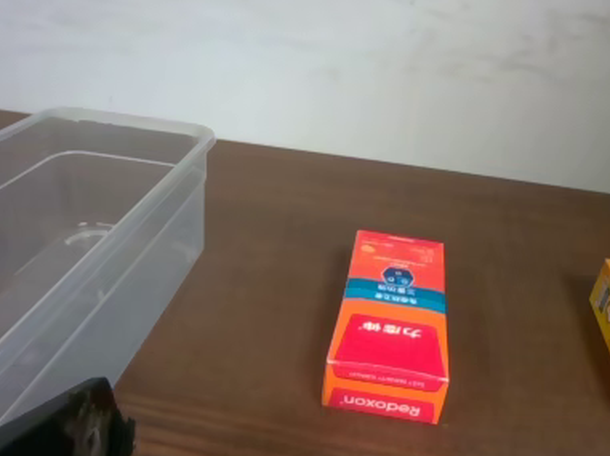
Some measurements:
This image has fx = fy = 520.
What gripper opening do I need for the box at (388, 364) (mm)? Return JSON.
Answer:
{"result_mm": 65}
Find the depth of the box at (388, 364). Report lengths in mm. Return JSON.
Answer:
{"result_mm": 285}
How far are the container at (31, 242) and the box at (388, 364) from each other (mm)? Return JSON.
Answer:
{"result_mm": 287}
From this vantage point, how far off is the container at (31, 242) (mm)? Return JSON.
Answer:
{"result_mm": 385}
